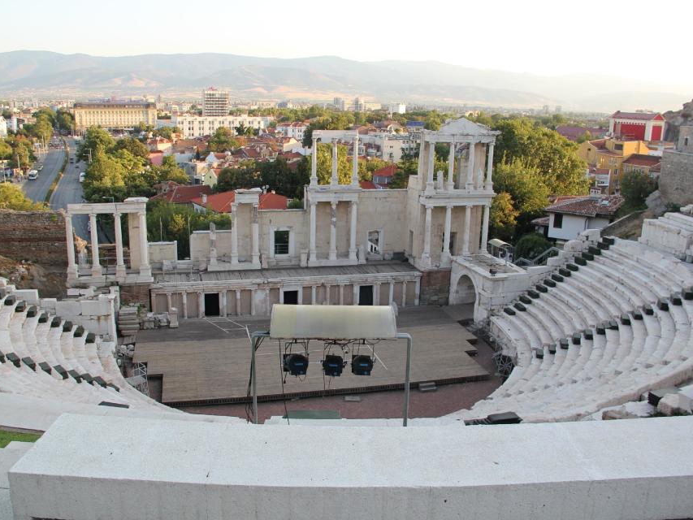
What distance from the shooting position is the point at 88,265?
26650 millimetres

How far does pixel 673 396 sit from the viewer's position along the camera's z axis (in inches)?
443

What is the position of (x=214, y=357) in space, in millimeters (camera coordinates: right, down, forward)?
(-4426, 3244, 21537)

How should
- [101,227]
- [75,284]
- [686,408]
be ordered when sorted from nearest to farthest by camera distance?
1. [686,408]
2. [75,284]
3. [101,227]

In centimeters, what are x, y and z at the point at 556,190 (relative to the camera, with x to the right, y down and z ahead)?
(1707, -564, 5277)

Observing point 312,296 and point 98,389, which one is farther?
point 312,296

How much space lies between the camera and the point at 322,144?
7084 centimetres

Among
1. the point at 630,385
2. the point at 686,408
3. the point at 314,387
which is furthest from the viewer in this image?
the point at 314,387

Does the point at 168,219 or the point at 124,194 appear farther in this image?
the point at 124,194

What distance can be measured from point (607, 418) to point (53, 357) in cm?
1376

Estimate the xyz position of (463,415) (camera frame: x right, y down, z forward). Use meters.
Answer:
(2.73, 3.64, 15.16)

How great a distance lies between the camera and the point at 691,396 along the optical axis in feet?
34.2

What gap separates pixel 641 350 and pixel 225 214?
102ft

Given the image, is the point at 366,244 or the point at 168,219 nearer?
the point at 366,244

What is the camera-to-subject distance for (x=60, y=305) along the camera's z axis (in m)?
21.4

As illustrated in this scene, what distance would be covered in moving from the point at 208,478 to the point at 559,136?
57.4 metres

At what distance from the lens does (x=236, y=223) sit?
28.3 meters

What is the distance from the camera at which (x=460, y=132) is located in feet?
95.6

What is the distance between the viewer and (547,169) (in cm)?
5426

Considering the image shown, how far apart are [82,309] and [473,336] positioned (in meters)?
14.1

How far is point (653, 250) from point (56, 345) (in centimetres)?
2032

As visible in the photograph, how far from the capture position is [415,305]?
29198mm

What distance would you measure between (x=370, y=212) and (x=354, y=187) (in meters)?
1.71
